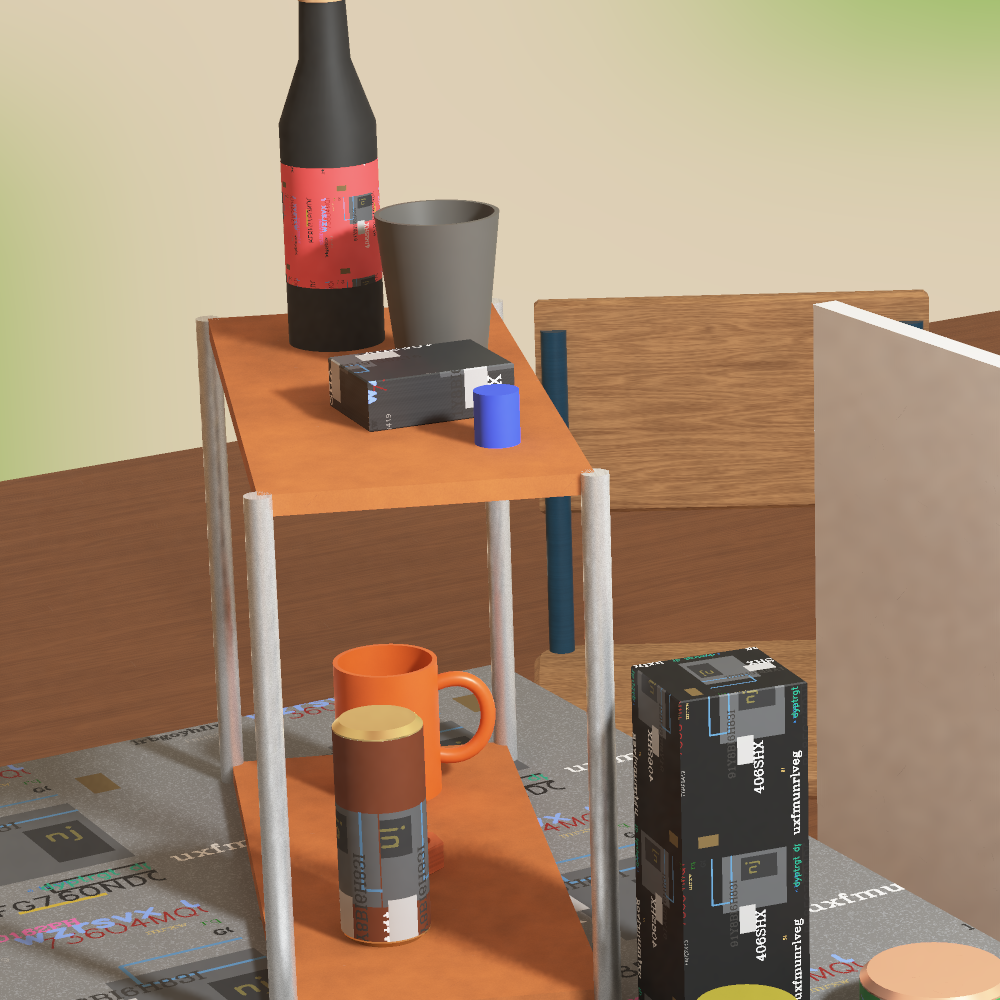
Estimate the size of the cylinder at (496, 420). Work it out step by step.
Physical span ≈ 3.6 cm
Edge pixels: (495, 384), (497, 448)
Span in the image = sqrt((497 - 495)^2 + (448 - 384)^2) = 64 px
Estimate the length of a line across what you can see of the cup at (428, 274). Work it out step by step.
Physical span ≈ 6.5 cm
Edge pixels: (383, 274), (493, 274)
Span in the image = 493 - 383 = 110 px
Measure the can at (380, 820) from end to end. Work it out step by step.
Physical span ≈ 14.0 cm
Edge pixels: (376, 705), (386, 946)
Span in the image = sqrt((386 - 376)^2 + (946 - 705)^2) = 241 px
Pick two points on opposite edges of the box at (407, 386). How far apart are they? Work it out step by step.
Physical span ≈ 10.9 cm
Edge pixels: (330, 397), (513, 373)
Span in the image = sqrt((513 - 330)^2 + (397 - 373)^2) = 185 px
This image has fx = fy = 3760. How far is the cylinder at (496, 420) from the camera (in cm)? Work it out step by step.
Distance = focal length * physical span / span in the image = 3760 * 3.6 / 64 = 211.5 cm
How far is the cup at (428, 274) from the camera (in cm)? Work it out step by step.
Distance = focal length * physical span / span in the image = 3760 * 6.5 / 110 = 222.2 cm
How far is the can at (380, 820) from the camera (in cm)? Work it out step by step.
Distance = focal length * physical span / span in the image = 3760 * 14.0 / 241 = 218.4 cm
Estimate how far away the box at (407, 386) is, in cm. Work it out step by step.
Distance = focal length * physical span / span in the image = 3760 * 10.9 / 185 = 221.5 cm
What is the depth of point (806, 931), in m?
2.076
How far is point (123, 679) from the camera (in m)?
5.483
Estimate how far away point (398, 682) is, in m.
2.388
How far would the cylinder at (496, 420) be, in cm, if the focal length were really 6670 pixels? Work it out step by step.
Distance = focal length * physical span / span in the image = 6670 * 3.6 / 64 = 375.2 cm
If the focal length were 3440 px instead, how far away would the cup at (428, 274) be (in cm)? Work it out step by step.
Distance = focal length * physical span / span in the image = 3440 * 6.5 / 110 = 203.3 cm
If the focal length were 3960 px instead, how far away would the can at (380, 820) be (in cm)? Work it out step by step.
Distance = focal length * physical span / span in the image = 3960 * 14.0 / 241 = 230.0 cm
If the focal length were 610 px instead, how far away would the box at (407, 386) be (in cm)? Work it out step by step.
Distance = focal length * physical span / span in the image = 610 * 10.9 / 185 = 35.9 cm
